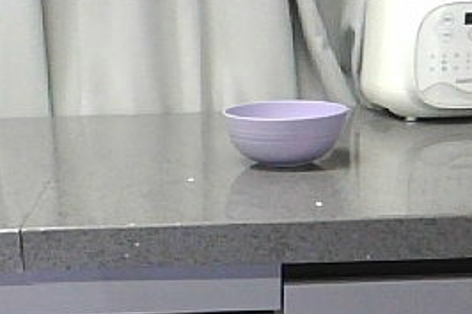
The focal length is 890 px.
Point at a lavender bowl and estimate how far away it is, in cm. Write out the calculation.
Position in the image: (284, 133)
Endpoints: (229, 136), (340, 130)
Size in pixels = √((340 − 229)² + (136 − 130)²) = 111 px
True size ≈ 11.7 cm
Depth = focal length × true size ÷ size in pixels = 890 × 11.7 ÷ 111 = 93.8 cm
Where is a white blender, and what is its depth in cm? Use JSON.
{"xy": [446, 41], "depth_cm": 112.8}
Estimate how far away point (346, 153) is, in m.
1.02
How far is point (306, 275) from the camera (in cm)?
79.5
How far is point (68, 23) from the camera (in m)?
1.35
